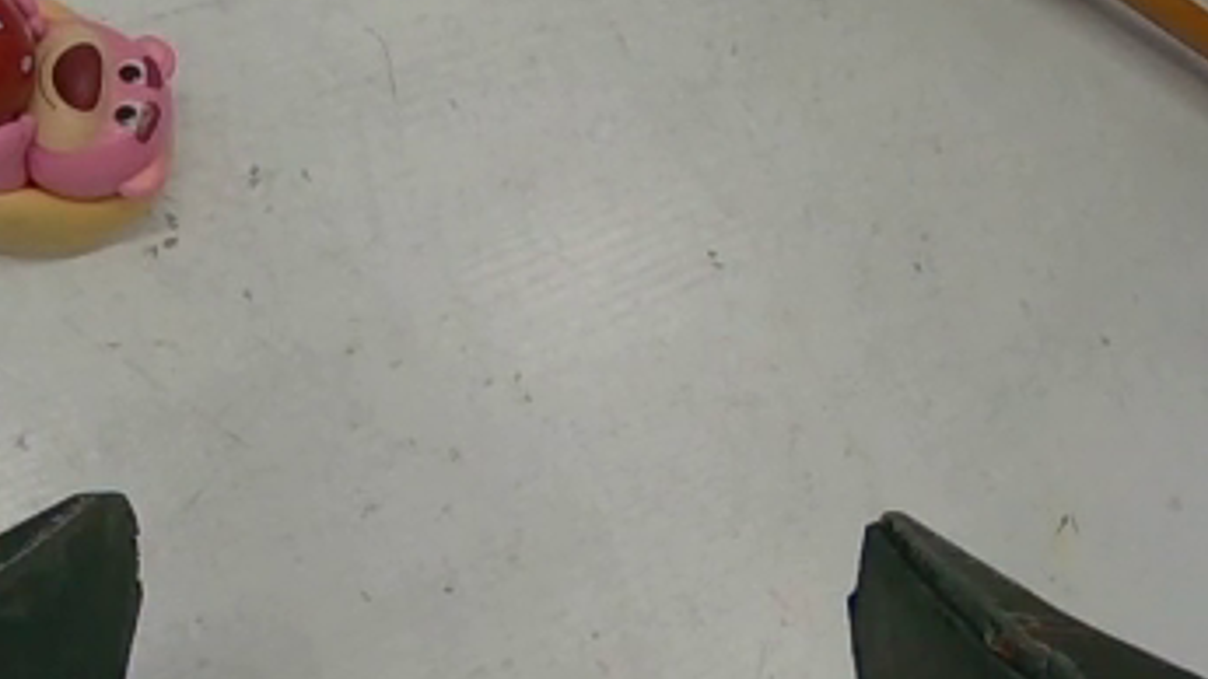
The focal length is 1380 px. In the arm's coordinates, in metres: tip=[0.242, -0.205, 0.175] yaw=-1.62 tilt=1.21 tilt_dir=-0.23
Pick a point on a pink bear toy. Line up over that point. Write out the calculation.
Pink bear toy: at (96, 138)
Going straight down, the gripper lands at: (199, 655)
Error right in the picture ≈ -0.036 m
Error up in the picture ≈ 0.095 m
Picture right, in the arm's axes = (cos(yaw), sin(yaw)) = (cos(-1.62), sin(-1.62)) = (-0.049, -0.999)
Picture up, in the arm's axes = (-sin(yaw), cos(yaw)) = (0.999, -0.049)
Move = error right * picture right + error up * picture up = -0.036 * (-0.049, -0.999) + 0.095 * (0.999, -0.049) = (0.097, 0.031) m
Target = tip + move = (0.242, -0.205) + (0.097, 0.031) = (0.339, -0.174) m
Distance to move = sqrt(0.097^2 + 0.031^2) = 0.102 m
Lined up to begin with (within 0.02 m)? 0.102 >= 0.02, so no
